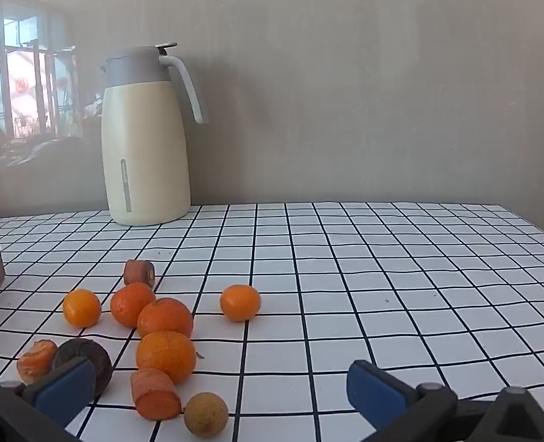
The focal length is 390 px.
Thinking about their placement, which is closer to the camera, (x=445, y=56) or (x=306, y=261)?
(x=306, y=261)

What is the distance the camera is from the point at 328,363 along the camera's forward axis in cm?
26.0

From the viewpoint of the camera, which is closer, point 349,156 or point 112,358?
point 112,358

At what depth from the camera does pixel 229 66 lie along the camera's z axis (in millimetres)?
629

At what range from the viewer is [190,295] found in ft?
1.17

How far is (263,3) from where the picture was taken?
1.962ft

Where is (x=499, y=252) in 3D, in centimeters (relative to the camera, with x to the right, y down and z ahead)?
(29.9, 3.2, 44.9)

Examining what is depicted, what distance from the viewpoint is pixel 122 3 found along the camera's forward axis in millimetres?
589

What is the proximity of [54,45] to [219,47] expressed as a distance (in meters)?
0.32

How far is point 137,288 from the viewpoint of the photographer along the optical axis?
0.987 feet

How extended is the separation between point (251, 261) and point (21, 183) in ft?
1.81

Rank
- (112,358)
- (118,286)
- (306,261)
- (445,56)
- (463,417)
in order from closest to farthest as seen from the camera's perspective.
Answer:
(463,417), (112,358), (118,286), (306,261), (445,56)

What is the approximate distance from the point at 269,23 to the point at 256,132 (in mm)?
194

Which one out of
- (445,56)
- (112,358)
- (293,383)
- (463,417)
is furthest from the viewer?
(445,56)

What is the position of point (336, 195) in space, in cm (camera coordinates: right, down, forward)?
(11.4, -4.7, 69.0)

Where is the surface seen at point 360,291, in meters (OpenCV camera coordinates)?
(0.085, 0.065, 0.363)

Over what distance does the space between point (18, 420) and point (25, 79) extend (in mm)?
773

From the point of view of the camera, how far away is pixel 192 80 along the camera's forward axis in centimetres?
52.7

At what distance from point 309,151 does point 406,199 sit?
198 mm

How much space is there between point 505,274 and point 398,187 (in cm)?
32.2

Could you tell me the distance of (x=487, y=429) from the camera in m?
0.06

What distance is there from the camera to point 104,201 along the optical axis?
69.0 cm

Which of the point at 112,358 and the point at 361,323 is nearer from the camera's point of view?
the point at 112,358
